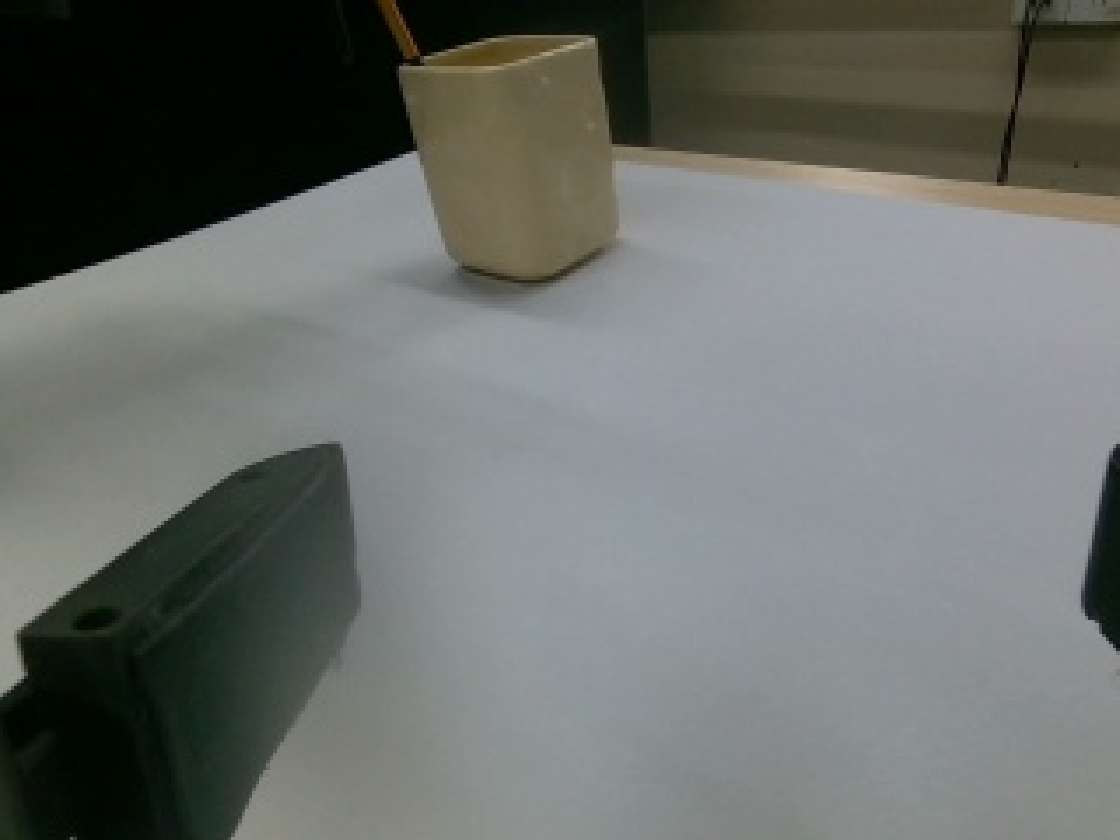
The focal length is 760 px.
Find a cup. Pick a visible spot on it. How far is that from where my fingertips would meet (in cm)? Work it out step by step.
Where the fingertips would meet: at (709, 463), depth ≈ 11.2 cm
Cup: at (512, 155), depth ≈ 36.5 cm
Forward = object depth − fingertip depth = 36.5 − 11.2 = 25.3 cm
Right of the fingertips ≈ -7.5 cm
Down from the fingertips ≈ -13.3 cm
Straight-line distance = √(forward² + right² + down²) = √(25.3² + (-7.5)² + (-13.3)²) = 29.6 cm
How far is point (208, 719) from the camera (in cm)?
6.3
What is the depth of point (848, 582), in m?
0.21
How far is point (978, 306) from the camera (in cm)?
33.4
